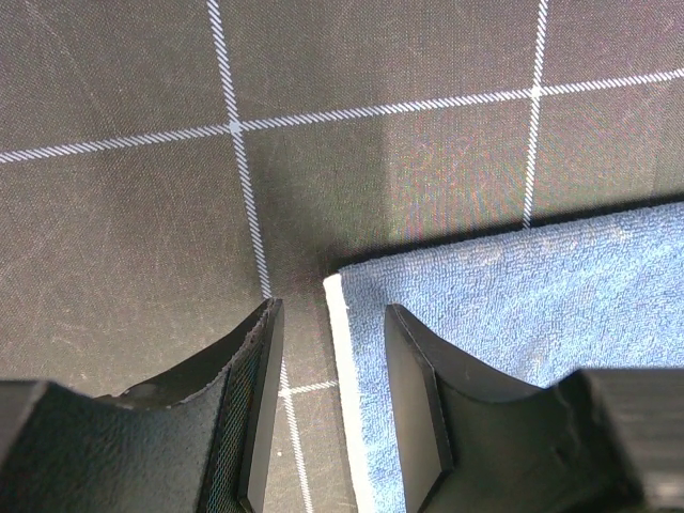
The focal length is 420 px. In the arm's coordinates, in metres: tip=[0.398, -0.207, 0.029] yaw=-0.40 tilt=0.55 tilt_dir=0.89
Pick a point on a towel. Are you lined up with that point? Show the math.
Towel: at (547, 301)
Where the gripper would land: (330, 300)
Gap right in the image ≈ 0.090 m
Gap up in the image ≈ -0.007 m
Image right, in the arm's axes = (cos(yaw), sin(yaw)) = (cos(-0.40), sin(-0.40)) = (0.921, -0.389)
Image up, in the arm's axes = (-sin(yaw), cos(yaw)) = (0.389, 0.921)
Move = gap right * image right + gap up * image up = 0.090 * (0.921, -0.389) + (-0.007) * (0.389, 0.921) = (0.080, -0.041) m
Goal = tip + move = (0.398, -0.207) + (0.080, -0.041) = (0.478, -0.248) m
Length of the move = sqrt(0.080^2 + (-0.041)^2) = 0.090 m
Lined up (within 0.02 m)? 0.090 >= 0.02, so no
